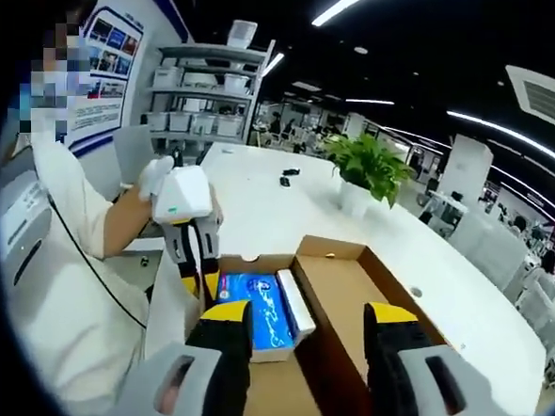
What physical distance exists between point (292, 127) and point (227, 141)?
3.83m

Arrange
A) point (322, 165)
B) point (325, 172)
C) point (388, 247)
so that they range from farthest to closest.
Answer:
point (322, 165), point (325, 172), point (388, 247)

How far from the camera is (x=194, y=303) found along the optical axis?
293 millimetres

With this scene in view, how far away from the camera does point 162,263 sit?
35.2cm

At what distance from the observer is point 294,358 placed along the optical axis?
0.23 m

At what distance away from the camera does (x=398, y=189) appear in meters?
0.68

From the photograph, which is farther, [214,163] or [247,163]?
[247,163]

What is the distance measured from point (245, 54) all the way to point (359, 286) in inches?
99.26

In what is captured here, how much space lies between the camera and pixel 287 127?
215.63 inches

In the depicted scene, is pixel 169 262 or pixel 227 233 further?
pixel 227 233

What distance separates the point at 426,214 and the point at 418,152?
2221mm

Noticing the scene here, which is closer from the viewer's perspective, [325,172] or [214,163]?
[214,163]

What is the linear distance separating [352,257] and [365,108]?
5.82 metres

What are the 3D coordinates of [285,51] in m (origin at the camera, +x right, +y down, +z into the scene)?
(0.043, -3.245, 3.161)

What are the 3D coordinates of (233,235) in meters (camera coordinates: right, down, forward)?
(-0.113, 0.070, 0.498)

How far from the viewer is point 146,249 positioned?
453mm

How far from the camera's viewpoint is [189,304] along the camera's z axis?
0.29m

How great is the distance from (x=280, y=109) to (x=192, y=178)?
19.208ft

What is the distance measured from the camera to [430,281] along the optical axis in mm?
448

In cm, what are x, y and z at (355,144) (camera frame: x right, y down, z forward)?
(29.2, -24.7, 69.2)

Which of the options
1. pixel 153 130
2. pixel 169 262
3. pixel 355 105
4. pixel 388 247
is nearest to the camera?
pixel 169 262

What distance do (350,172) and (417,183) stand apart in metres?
5.34

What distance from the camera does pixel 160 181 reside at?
0.20 meters
